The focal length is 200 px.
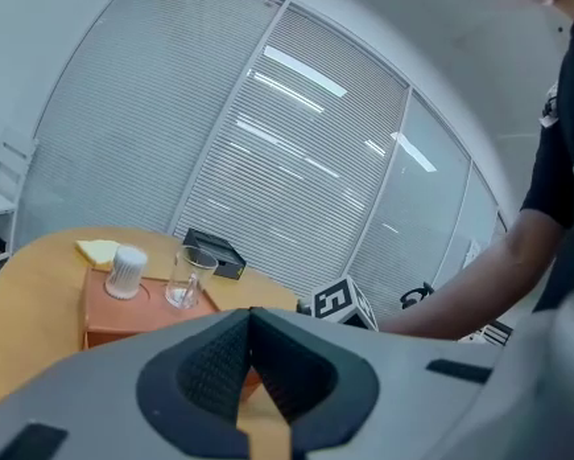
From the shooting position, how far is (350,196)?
1.252m

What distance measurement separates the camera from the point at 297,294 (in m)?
1.273

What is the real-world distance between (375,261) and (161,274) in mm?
1360

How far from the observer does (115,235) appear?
1.730 feet

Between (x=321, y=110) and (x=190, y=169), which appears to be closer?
(x=190, y=169)

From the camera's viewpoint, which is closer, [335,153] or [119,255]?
[119,255]

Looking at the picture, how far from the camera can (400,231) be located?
4.800ft

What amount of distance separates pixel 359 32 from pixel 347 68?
40.0 cm

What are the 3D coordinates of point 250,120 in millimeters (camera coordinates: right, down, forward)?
(-183, -587, 961)

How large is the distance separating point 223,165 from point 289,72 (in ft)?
2.283

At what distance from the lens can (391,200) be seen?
137.4 cm

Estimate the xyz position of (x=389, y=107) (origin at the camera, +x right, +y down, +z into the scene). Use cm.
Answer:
(77.6, -83.8, 124.3)

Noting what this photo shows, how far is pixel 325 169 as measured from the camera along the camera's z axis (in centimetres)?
116.0

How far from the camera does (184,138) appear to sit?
0.870m

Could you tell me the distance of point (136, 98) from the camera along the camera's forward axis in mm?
727

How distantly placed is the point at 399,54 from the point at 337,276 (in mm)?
1787

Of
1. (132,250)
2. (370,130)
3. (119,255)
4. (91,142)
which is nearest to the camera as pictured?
(119,255)

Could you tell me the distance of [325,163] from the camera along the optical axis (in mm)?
1151

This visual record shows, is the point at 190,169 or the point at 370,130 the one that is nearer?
the point at 190,169

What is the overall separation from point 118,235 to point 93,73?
3.446 feet

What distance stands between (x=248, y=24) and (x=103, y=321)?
4.981 feet

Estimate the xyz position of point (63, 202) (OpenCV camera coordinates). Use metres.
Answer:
(-1.251, -0.115, 0.692)

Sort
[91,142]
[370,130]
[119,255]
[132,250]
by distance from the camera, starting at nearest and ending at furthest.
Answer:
[119,255] < [132,250] < [91,142] < [370,130]
